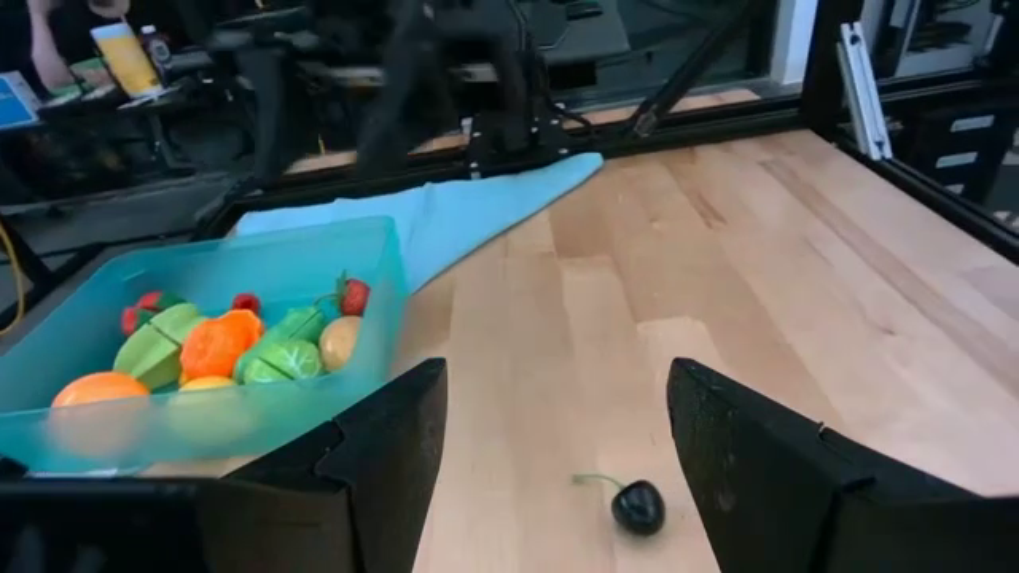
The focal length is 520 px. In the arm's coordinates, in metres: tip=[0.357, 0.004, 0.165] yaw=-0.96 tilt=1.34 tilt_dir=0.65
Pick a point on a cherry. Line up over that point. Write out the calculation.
Cherry: at (636, 505)
Spot straight below the gripper: below the image
Error right in the image ≈ 0.026 m
Error up in the image ≈ 0.068 m
Image right, in the arm's axes = (cos(yaw), sin(yaw)) = (cos(-0.96), sin(-0.96)) = (0.574, -0.819)
Image up, in the arm's axes = (-sin(yaw), cos(yaw)) = (0.819, 0.574)
Move = error right × image right + error up × image up = 0.026 × (0.574, -0.819) + 0.068 × (0.819, 0.574) = (0.071, 0.018) m
New position = tip + move = (0.357, 0.004) + (0.071, 0.018) = (0.428, 0.022) m
Distance to move = √(0.071² + 0.018²) = 0.073 m
Lined up already (within 0.02 m)? 0.073 ≥ 0.02, so no
